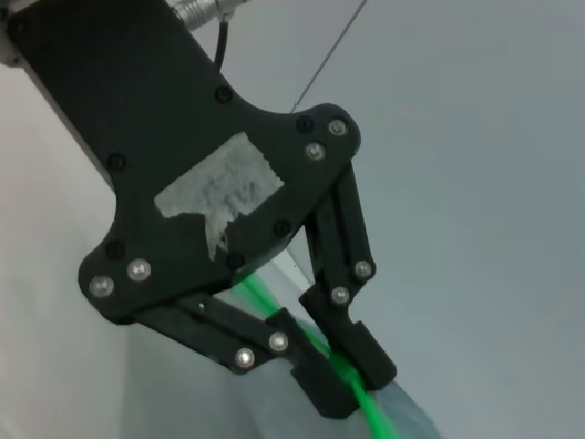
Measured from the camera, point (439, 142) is 51.7 centimetres away.
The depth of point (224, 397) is 40.0 centimetres.
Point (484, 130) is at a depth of 49.3 centimetres.
